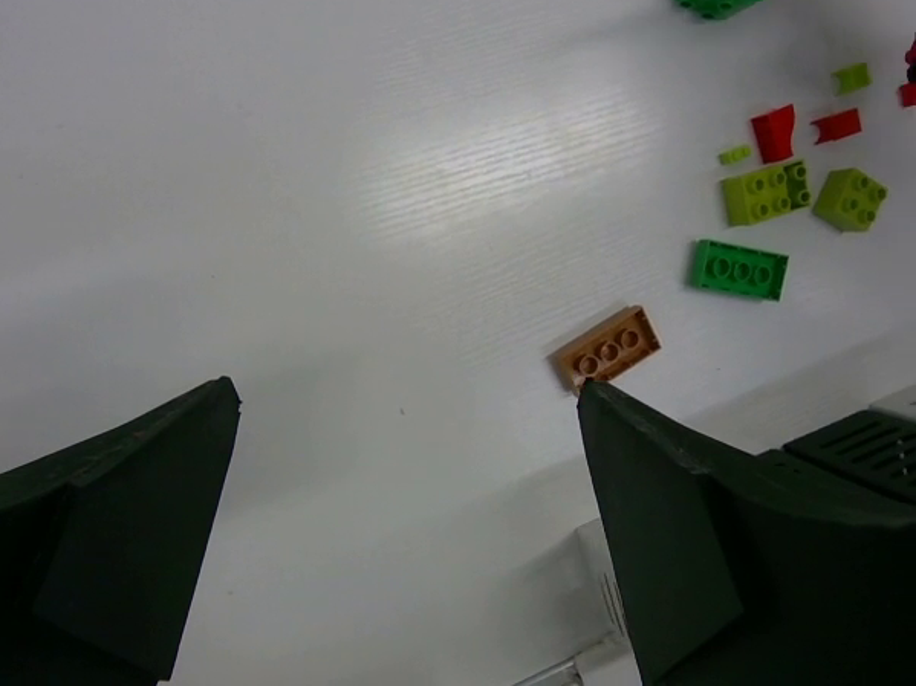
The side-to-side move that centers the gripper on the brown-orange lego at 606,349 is 118 mm to the right.
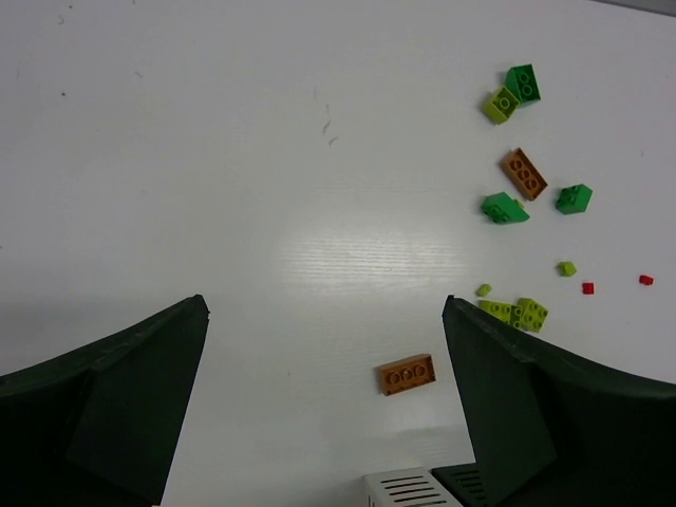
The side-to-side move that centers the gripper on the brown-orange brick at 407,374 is 82 mm to the right.
